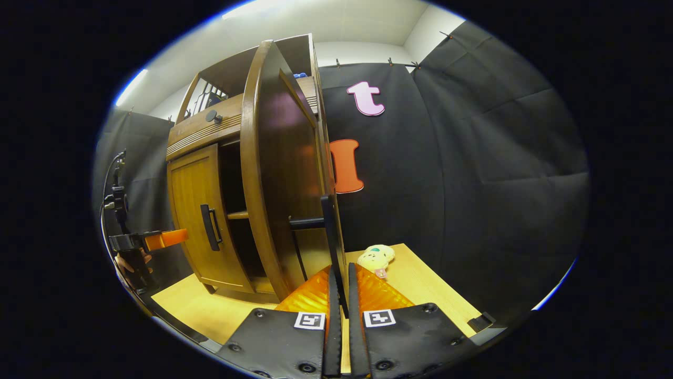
Distance of pixel [416, 80] from the lens? (in centimetres) Roughly is fine. Answer: 88cm.
What is the depth value of the small yellow plush toy near [375, 258]? (in centimetres) Roughly is fine. Answer: 65cm.
What's the 3D distance the black curtain near [473, 173] to the light wooden table near [431, 287]? (in centimetres) Roughly is fine. Answer: 63cm.
Tell me which of the black curtain near [473, 173] and the light wooden table near [431, 287] sits nearer to the lens. Answer: The light wooden table.
